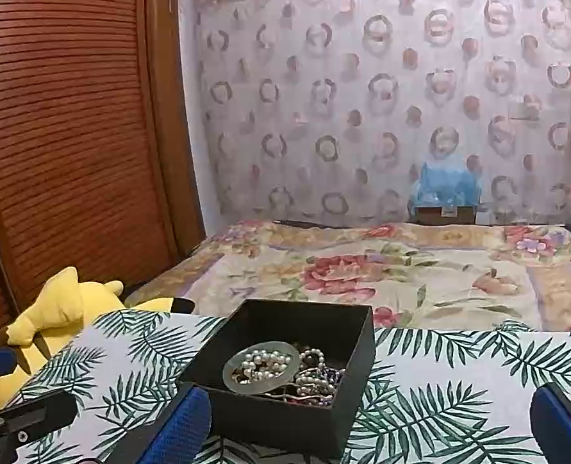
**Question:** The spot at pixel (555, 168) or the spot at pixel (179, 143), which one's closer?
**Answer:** The spot at pixel (555, 168)

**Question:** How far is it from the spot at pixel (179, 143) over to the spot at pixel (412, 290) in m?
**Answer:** 1.78 metres

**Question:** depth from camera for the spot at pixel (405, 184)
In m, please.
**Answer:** 2.08 metres

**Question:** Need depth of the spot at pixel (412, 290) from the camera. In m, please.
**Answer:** 1.03 metres

